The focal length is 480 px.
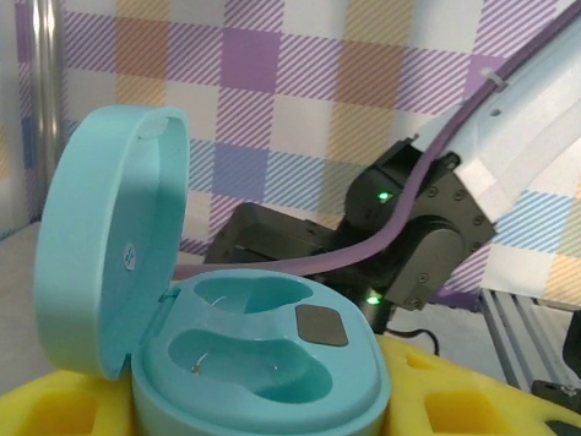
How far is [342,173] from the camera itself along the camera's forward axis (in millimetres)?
743

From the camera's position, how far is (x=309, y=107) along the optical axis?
28.22 inches

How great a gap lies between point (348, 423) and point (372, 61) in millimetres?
673

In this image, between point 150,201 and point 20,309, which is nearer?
point 150,201

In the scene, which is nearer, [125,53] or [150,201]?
[150,201]

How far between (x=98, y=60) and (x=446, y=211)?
66.3 centimetres

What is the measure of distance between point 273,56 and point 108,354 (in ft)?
2.245

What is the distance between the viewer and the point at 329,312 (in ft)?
0.287

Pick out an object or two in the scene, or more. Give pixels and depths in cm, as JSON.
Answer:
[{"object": "open teal charging case", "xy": [262, 383], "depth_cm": 7.3}]

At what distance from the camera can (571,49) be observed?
27.4 cm

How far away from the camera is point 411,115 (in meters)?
0.697

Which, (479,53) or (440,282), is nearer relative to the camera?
(440,282)

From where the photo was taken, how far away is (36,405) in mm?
65

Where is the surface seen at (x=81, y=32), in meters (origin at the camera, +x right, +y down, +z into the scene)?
(-0.335, -0.298, 0.732)

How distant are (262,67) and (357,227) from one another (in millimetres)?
465

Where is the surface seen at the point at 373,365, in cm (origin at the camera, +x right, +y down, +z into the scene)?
(1.2, 2.2, 7.3)

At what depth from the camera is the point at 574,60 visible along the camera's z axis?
0.271 metres

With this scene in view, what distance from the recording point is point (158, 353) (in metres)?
0.069
